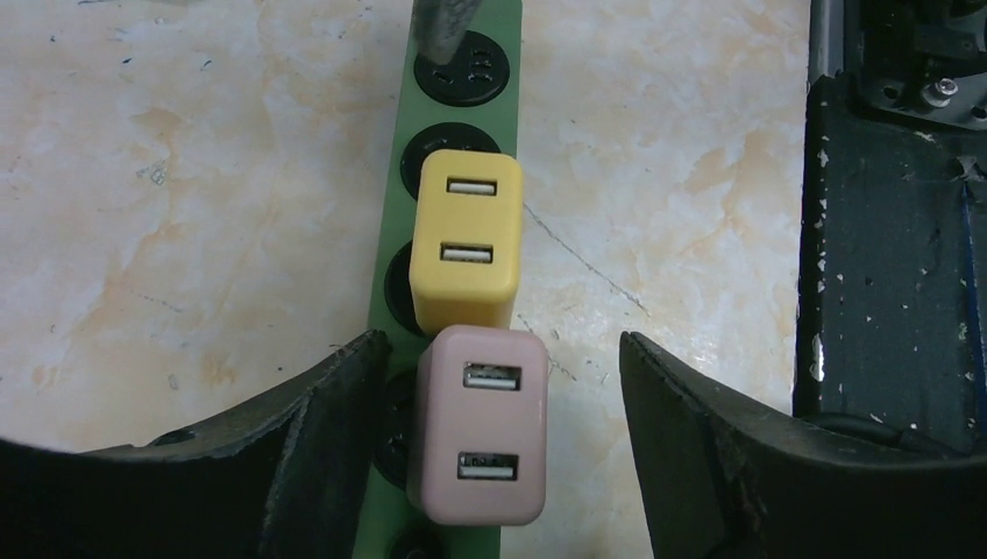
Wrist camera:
Spatially speaking, is the gripper on the right-hand side of the green power strip? (yes/no)
Yes.
Is the yellow plug too far for the gripper's fingertips, given they can travel 0.8 inches at most? (yes/no)
Yes.
From the yellow plug, is the green power strip down or up in the frame?
Down.
